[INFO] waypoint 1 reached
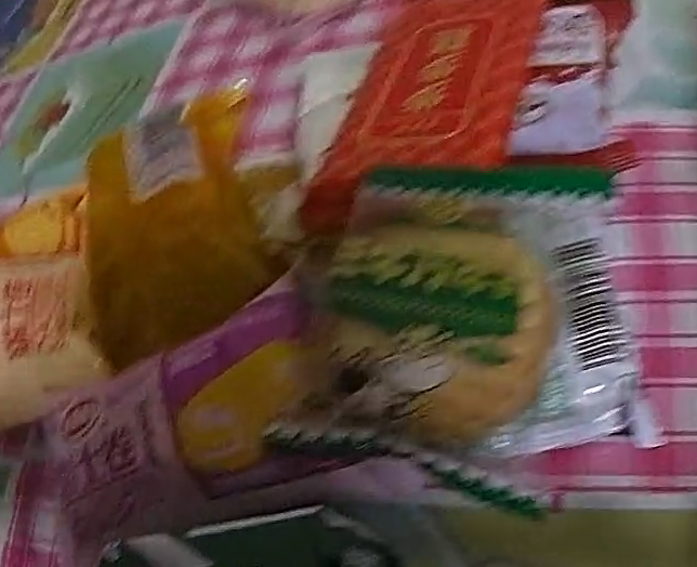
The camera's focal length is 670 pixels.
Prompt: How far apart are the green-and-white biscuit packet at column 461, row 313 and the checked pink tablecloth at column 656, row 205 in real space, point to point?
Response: 0.087 m

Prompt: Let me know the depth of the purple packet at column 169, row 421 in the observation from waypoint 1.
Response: 0.151 m

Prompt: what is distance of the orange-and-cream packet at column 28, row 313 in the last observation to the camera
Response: 0.197 m

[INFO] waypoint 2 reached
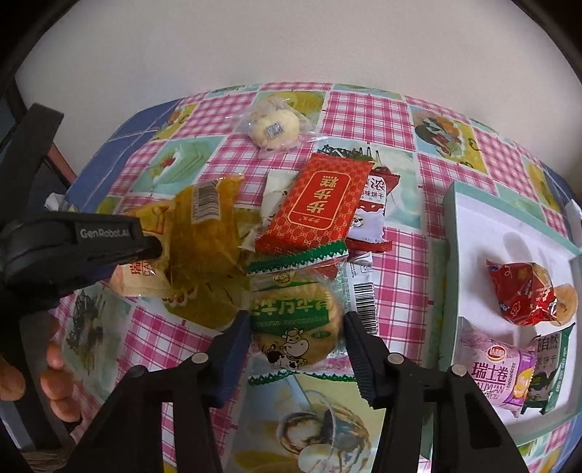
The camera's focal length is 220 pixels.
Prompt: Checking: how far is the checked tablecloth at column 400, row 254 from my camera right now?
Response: 0.166 m

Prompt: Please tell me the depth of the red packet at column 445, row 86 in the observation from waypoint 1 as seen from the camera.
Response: 0.184 m

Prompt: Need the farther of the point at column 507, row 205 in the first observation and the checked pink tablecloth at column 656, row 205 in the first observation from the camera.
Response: the checked pink tablecloth at column 656, row 205 in the first observation

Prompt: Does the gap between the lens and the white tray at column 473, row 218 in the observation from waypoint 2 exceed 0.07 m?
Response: yep

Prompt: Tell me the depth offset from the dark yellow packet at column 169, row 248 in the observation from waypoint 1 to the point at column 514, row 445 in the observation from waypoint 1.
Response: -0.053 m

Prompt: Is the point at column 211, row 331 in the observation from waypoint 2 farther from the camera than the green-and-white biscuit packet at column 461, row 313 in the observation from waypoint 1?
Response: yep

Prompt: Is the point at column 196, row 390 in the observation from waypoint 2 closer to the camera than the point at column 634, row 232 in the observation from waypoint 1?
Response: yep

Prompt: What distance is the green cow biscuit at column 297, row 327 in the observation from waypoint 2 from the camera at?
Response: 0.104 m

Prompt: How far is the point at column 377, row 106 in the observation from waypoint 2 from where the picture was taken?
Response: 0.255 m

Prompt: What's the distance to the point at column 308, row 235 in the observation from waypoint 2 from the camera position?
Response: 0.142 m

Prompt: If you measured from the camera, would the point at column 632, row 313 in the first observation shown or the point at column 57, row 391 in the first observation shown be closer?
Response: the point at column 632, row 313 in the first observation shown

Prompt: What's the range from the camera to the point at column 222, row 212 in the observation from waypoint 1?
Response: 0.191 m

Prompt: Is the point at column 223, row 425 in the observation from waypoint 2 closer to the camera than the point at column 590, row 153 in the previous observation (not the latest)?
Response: yep

